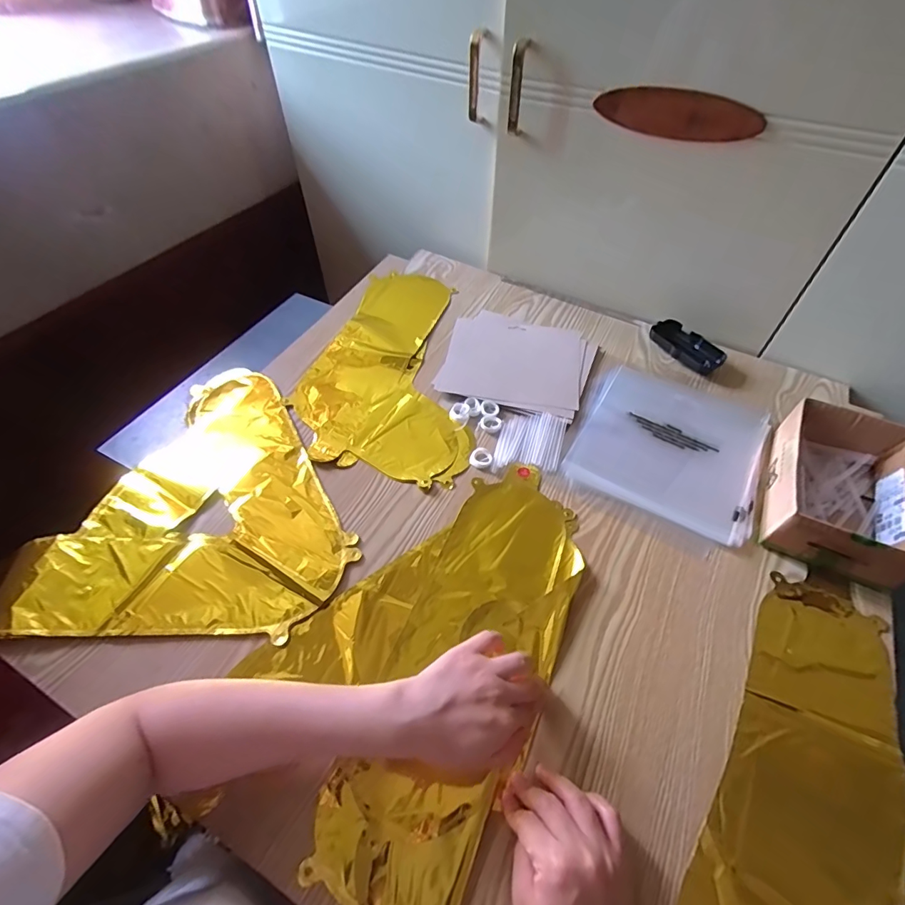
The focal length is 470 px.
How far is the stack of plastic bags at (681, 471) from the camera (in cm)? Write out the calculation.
Edges: (586, 414), (757, 487)
Physical size ≈ 23.4 cm
Apparent size = √((757 - 586)² + (487 - 414)²) = 186 px
Depth = focal length · physical size / apparent size = 470 · 23.4 / 186 = 59.1 cm
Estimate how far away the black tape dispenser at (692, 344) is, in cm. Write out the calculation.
Edges: (653, 325), (717, 370)
Physical size ≈ 11.5 cm
Apparent size = √((717 - 653)² + (370 - 325)²) = 78 px
Depth = focal length · physical size / apparent size = 470 · 11.5 / 78 = 69.3 cm
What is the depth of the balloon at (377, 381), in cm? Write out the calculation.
Edges: (391, 274), (392, 479)
Physical size ≈ 30.1 cm
Apparent size = √((392 - 391)² + (479 - 274)²) = 205 px
Depth = focal length · physical size / apparent size = 470 · 30.1 / 205 = 69.0 cm
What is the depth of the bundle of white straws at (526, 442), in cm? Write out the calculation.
Edges: (496, 442), (563, 442)
Physical size ≈ 8.4 cm
Apparent size = 563 - 496 = 67 px
Depth = focal length · physical size / apparent size = 470 · 8.4 / 67 = 58.9 cm
